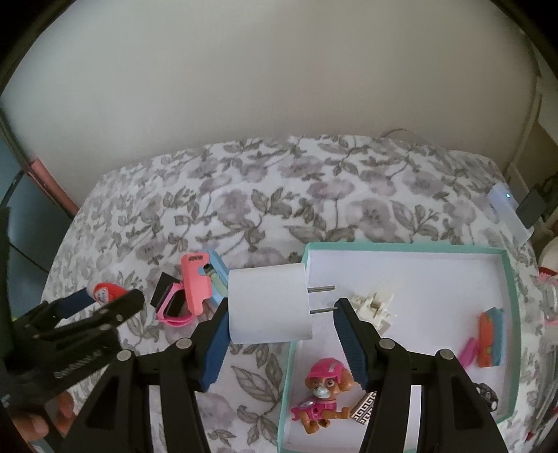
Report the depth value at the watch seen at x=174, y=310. 24.9 cm
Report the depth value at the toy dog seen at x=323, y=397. 15.4 cm
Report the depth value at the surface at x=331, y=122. 39.5 cm
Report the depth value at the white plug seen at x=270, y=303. 10.3 cm
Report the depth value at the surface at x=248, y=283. 11.0 cm
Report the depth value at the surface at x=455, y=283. 20.2 cm
